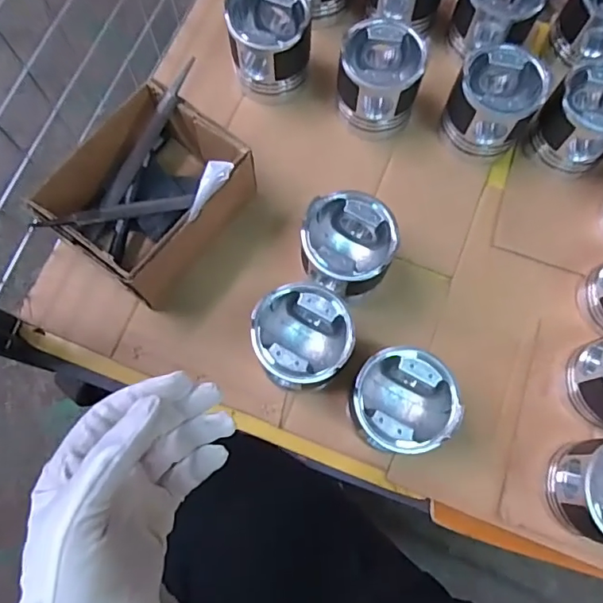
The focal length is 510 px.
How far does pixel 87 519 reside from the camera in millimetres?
223

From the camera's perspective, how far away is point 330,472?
550mm

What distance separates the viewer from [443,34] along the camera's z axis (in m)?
0.707

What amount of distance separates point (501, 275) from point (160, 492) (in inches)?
18.53

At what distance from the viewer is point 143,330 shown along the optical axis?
581 millimetres

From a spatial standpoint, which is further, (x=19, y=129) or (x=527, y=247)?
(x=527, y=247)

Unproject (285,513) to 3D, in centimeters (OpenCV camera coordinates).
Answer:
(-1.7, 22.3, 52.9)

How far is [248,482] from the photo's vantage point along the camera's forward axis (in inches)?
20.11

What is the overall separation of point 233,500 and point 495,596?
426 millimetres

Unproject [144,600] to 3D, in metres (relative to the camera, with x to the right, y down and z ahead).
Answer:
(-0.079, 0.150, 0.254)

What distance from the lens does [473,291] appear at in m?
0.602

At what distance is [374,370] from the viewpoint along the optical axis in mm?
521

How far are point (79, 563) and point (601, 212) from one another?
65.6cm

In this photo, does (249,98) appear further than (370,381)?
Yes

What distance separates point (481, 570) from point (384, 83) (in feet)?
2.073

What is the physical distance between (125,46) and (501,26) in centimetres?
45.1

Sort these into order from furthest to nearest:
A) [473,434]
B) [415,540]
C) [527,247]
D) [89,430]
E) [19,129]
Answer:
[415,540]
[527,247]
[473,434]
[19,129]
[89,430]

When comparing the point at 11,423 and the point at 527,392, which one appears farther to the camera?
the point at 11,423

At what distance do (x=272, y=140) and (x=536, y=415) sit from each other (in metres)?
0.447

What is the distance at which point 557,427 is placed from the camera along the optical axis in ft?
1.833

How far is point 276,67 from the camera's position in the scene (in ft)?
1.987

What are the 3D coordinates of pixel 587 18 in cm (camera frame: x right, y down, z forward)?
(34.2, -33.7, 61.1)

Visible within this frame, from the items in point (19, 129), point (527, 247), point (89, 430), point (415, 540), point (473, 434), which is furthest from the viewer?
point (415, 540)
